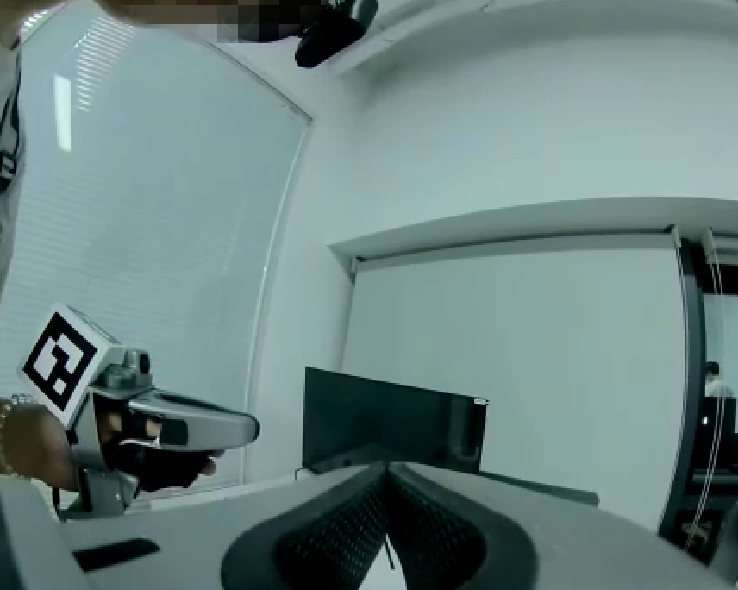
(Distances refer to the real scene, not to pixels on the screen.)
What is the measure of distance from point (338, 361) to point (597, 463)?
3.738 feet

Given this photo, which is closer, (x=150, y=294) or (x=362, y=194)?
(x=150, y=294)

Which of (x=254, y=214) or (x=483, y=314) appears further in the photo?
(x=254, y=214)

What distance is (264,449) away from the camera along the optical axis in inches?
36.56

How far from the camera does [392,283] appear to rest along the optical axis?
1.16 m

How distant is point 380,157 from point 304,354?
1032mm

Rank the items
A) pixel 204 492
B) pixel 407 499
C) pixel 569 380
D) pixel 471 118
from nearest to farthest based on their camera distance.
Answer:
pixel 407 499
pixel 569 380
pixel 204 492
pixel 471 118

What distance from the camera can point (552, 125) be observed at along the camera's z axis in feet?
2.56

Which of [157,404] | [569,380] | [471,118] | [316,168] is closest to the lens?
[157,404]

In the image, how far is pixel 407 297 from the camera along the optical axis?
1091 millimetres

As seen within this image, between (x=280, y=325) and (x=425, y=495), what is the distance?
1.07m

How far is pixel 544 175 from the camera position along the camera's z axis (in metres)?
0.75

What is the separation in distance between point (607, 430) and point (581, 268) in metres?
0.53

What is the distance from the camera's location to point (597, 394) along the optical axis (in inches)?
23.01

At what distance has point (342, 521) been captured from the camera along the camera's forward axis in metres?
0.06

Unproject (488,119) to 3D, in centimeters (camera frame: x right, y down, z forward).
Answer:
(49.0, -75.8, 96.0)

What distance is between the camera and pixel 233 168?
0.99 m

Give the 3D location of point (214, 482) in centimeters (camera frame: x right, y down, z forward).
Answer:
(-60.3, 68.6, 76.1)

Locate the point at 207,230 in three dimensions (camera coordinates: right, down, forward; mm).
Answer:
(-599, -253, 899)

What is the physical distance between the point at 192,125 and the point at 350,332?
1.11 metres

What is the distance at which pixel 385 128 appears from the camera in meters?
1.35

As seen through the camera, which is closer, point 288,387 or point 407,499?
point 407,499

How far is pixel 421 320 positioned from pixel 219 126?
1.16m
